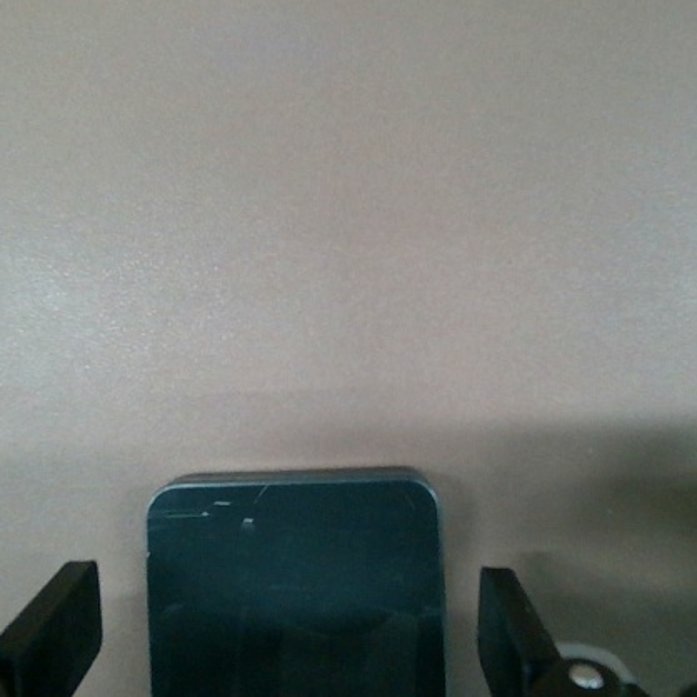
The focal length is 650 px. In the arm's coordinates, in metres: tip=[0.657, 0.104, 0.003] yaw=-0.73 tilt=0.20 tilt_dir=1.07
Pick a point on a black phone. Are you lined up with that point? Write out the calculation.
Black phone: at (295, 612)
Spot straight below the gripper: (295, 582)
Offset right in the picture ~ 0.000 m
Offset up in the picture ~ -0.007 m
Picture right, in the arm's axes = (cos(yaw), sin(yaw)) = (cos(-0.73), sin(-0.73)) = (0.745, -0.667)
Picture up, in the arm's axes = (-sin(yaw), cos(yaw)) = (0.667, 0.745)
Move = offset right * picture right + offset up * picture up = 0.000 * (0.745, -0.667) + (-0.007) * (0.667, 0.745) = (-0.005, -0.005) m
New position = tip + move = (0.657, 0.104) + (-0.005, -0.005) = (0.652, 0.099) m
Distance to move = sqrt((-0.005)**2 + (-0.005)**2) = 0.007 m
Lined up (within 0.02 m)? 0.007 < 0.02, so yes
